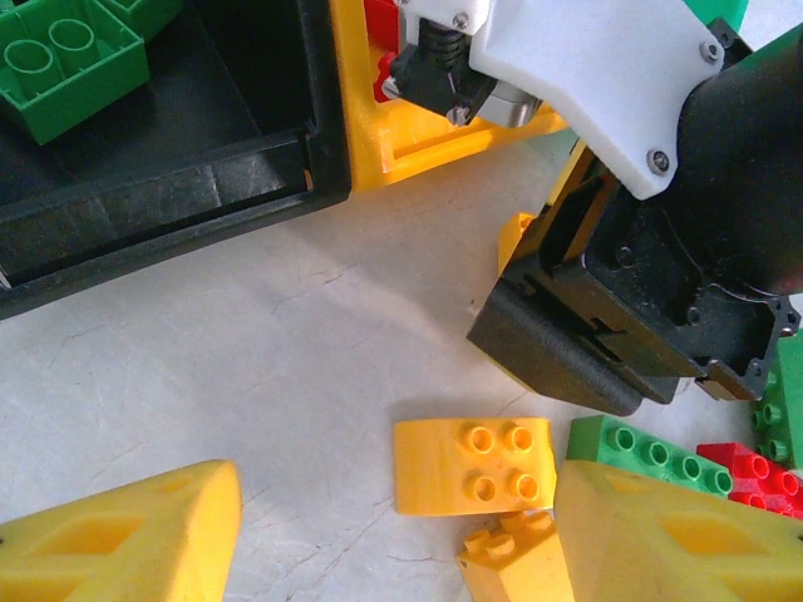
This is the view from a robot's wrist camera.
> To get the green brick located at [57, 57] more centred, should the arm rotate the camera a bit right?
no
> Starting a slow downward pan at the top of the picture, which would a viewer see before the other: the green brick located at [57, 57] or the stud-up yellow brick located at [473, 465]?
the green brick
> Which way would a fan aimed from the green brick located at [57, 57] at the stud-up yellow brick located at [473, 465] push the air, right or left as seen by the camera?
right
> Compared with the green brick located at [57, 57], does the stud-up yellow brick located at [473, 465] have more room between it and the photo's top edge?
yes
